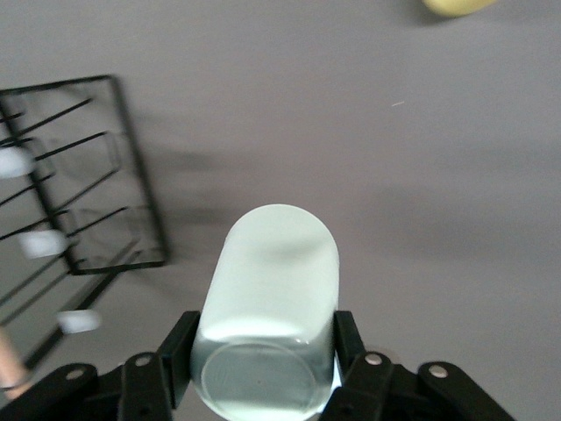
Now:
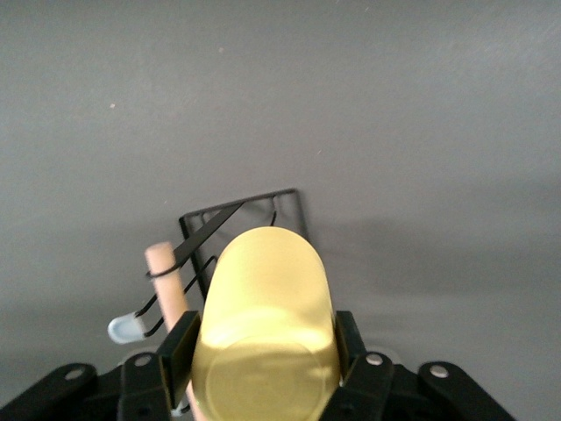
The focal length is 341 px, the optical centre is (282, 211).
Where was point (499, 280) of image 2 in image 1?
[306, 183]
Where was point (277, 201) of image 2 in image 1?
[94, 86]
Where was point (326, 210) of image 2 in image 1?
[143, 101]
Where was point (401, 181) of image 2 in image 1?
[214, 75]
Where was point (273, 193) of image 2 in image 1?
[89, 77]
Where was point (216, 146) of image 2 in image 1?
[20, 16]
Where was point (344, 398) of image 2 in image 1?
on the gripper
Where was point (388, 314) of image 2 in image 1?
[209, 209]
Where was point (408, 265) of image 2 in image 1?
[224, 163]
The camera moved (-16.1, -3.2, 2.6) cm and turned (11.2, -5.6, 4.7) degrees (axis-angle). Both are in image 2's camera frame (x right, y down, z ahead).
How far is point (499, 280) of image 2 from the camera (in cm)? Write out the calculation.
Same point in image 1: (306, 183)
Lens distortion: small
Without the rotation = (306, 183) rotated by (-11.2, 5.6, -4.7) degrees = (340, 247)
Disparity in x = 340 − 499 = -159 px
Pixels from centre = 340 − 282 = 58 px
Depth = (focal length × move right − pixels from centre × move ahead) ÷ disparity = (341 × (-16.1) − 58 × 2.6) ÷ (-159) = (-5490.1 − 150.8) ÷ (-159) = -5640.9 ÷ (-159) = 35.5 cm
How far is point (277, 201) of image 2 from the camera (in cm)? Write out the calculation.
Same point in image 1: (94, 86)
Lens distortion: small
Without the rotation = (94, 86) rotated by (-11.2, 5.6, -4.7) degrees = (137, 174)
Disparity in x = 137 − 277 = -140 px
Pixels from centre = 137 − 282 = -145 px
Depth = (focal length × move right − pixels from centre × move ahead) ÷ disparity = (341 × (-16.1) − (-145) × 2.6) ÷ (-140) = (-5490.1 − (-377)) ÷ (-140) = -5113.1 ÷ (-140) = 36.5 cm
